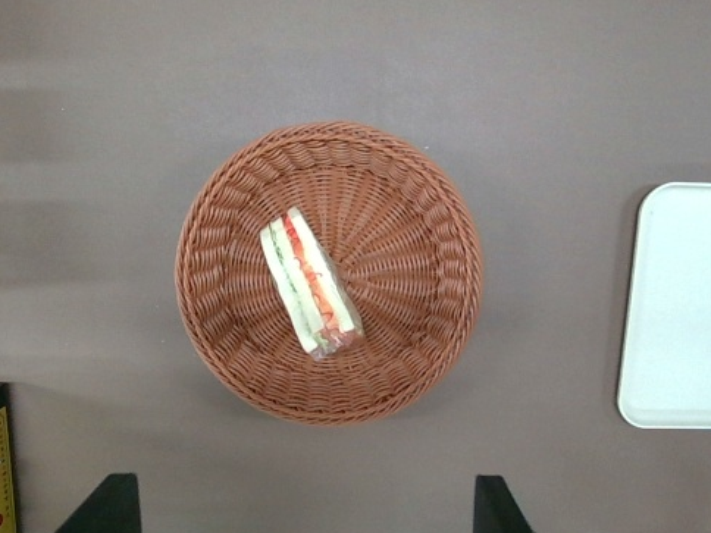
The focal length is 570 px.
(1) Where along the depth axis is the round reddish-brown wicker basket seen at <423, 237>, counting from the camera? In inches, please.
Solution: Looks like 22.9in.
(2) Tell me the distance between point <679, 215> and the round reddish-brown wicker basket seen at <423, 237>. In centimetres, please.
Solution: Best guess: 26.8cm.
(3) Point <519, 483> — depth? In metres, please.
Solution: Depth: 0.630m.
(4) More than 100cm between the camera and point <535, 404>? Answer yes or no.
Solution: No.
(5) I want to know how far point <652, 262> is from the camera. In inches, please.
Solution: It's roughly 23.6in from the lens.
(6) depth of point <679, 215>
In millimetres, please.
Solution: Close to 594mm.
